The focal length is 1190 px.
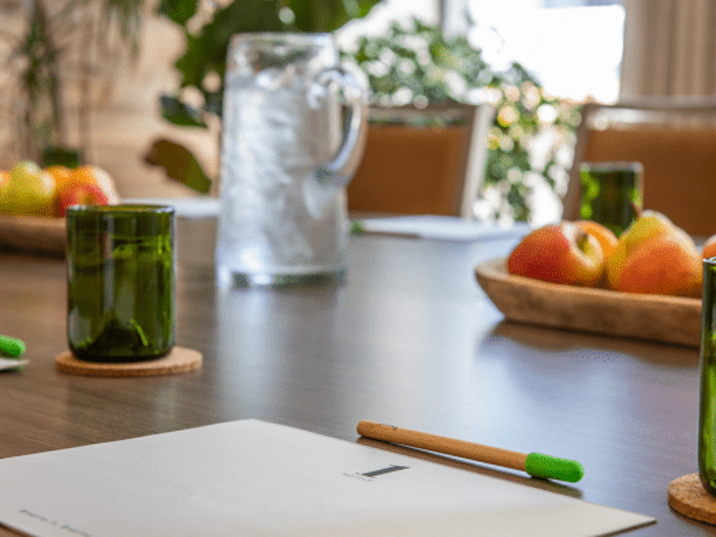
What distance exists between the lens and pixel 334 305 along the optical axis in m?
1.14

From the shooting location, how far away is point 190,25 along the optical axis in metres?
4.20

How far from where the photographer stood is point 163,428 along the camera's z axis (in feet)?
2.16

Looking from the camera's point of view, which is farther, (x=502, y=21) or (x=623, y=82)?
(x=502, y=21)

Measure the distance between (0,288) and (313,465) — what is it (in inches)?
30.4

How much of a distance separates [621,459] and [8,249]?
1225 millimetres

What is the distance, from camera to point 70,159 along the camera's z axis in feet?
6.43

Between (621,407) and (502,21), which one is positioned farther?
(502,21)

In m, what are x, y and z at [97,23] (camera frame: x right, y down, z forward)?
(-0.84, -0.79, 3.87)

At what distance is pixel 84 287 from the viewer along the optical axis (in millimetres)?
814

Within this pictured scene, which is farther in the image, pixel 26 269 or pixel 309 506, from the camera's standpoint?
pixel 26 269

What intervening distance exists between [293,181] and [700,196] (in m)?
1.06

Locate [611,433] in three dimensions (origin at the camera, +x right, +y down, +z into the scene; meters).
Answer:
(0.14, 0.09, 0.66)

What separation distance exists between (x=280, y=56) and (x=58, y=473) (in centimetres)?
76

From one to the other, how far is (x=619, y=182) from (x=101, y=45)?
115 inches

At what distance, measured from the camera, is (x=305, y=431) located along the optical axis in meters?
0.65

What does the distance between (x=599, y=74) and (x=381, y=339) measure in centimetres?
336

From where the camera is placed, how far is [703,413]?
516 mm

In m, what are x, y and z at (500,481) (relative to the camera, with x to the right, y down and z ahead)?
(0.07, 0.10, 0.55)

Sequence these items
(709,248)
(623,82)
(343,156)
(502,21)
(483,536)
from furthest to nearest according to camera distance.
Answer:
(502,21), (623,82), (343,156), (709,248), (483,536)

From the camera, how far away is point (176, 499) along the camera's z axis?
51 cm

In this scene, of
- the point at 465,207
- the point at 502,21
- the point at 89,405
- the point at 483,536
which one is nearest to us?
the point at 483,536

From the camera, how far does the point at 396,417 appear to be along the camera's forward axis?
2.27 feet
